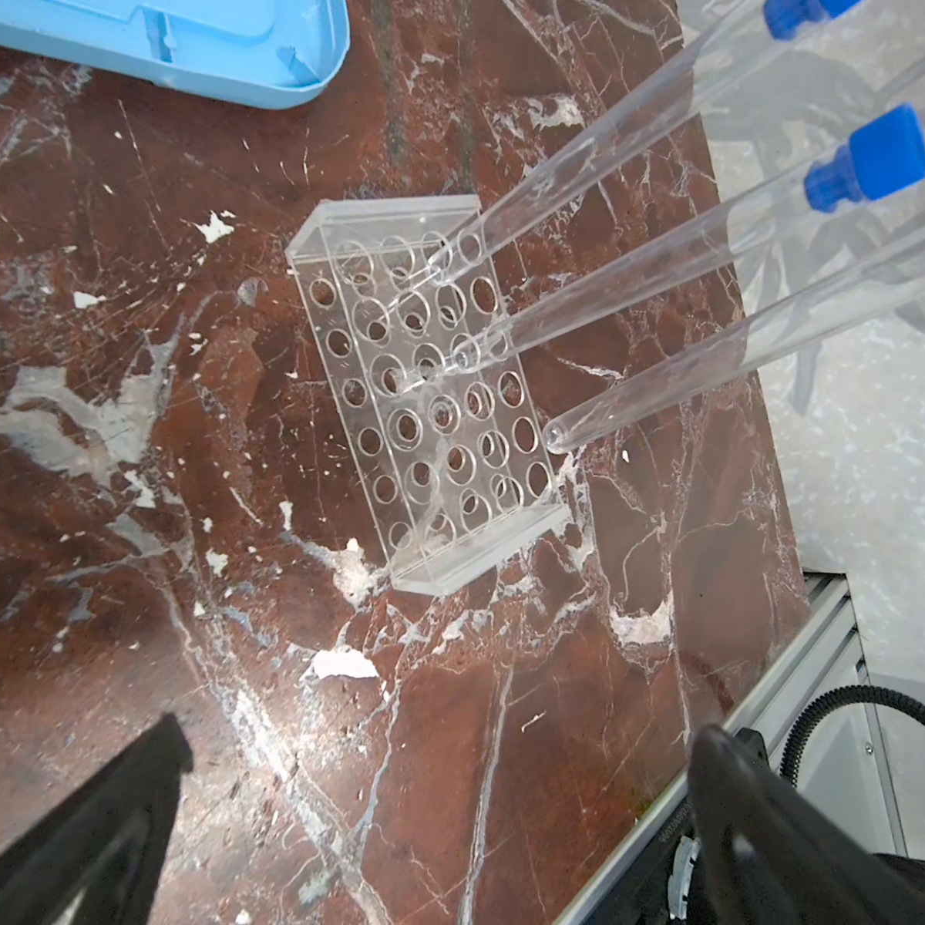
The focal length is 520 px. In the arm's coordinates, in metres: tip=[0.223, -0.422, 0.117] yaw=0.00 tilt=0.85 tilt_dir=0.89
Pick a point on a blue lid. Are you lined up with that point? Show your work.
Blue lid: pixel (879, 162)
Spot straight below the gripper: (247, 662)
Gap right in the picture ≈ 0.081 m
Gap up in the picture ≈ 0.112 m
Picture right, in the arm's axes = (cos(yaw), sin(yaw)) = (cos(0.00), sin(0.00)) = (1.000, 0.000)
Picture up, in the arm's axes = (-sin(yaw), cos(yaw)) = (0.000, 1.000)
Move = gap right × picture right + gap up × picture up = 0.081 × (1.000, 0.000) + 0.112 × (0.000, 1.000) = (0.081, 0.112) m
Goal = tip + move = (0.223, -0.422) + (0.081, 0.112) = (0.304, -0.310) m
Length of the move = √(0.081² + 0.112²) = 0.138 m
Lined up (within 0.02 m)? 0.138 ≥ 0.02, so no
